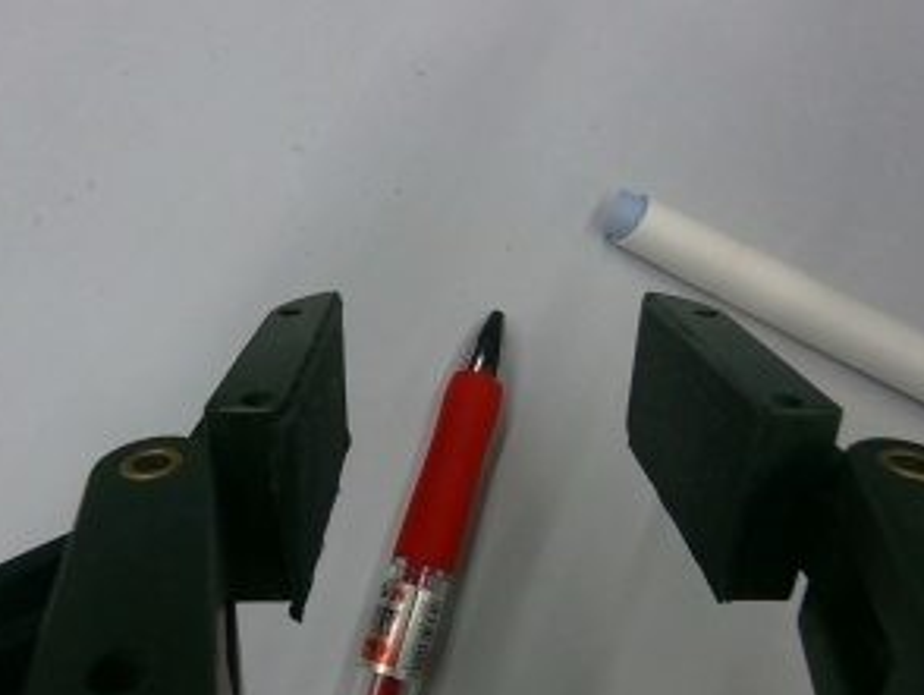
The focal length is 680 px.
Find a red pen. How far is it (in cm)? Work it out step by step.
Location: (413, 595)
Opposite edges: (403, 527), (460, 545)
Apparent span = sqrt((460 - 403)**2 + (545 - 527)**2) = 60 px
Real span ~ 1.1 cm
Depth = focal length * real span / apparent span = 680 * 1.1 / 60 = 12.5 cm
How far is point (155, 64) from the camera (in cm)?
18.0
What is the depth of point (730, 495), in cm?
8.0
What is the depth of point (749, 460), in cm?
7.6
